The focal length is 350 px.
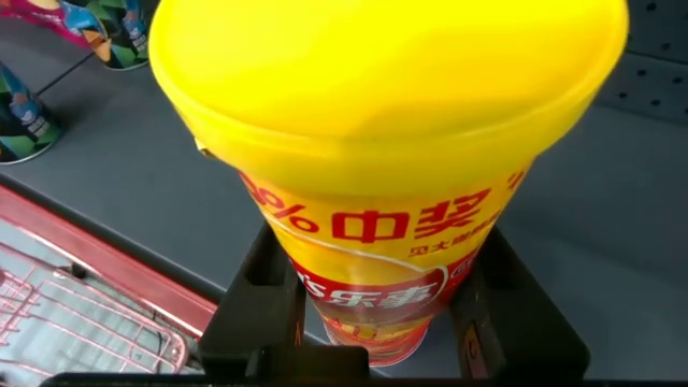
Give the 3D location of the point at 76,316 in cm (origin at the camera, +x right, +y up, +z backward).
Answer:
(-87.0, -39.1, -114.1)

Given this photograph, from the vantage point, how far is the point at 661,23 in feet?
0.863

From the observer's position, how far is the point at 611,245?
25.1 centimetres

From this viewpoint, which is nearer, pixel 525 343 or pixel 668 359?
pixel 525 343

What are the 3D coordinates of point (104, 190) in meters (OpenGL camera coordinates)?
(-0.199, 0.004, -0.291)

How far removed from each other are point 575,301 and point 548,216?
0.207ft

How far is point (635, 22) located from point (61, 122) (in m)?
0.501

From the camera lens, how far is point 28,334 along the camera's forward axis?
1.111m

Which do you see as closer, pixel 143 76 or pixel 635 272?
pixel 635 272

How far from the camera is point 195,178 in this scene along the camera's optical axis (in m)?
0.294

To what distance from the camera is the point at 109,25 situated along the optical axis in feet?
1.112

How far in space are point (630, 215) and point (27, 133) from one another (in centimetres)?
48.9

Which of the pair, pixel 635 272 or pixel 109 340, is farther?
pixel 109 340

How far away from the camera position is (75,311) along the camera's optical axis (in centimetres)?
113.2

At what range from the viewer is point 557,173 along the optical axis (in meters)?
0.284

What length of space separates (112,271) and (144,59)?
235mm

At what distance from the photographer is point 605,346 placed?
0.705 feet

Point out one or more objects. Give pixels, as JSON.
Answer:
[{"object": "pink cart wire", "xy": [87, 312]}, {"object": "can", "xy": [388, 140]}]
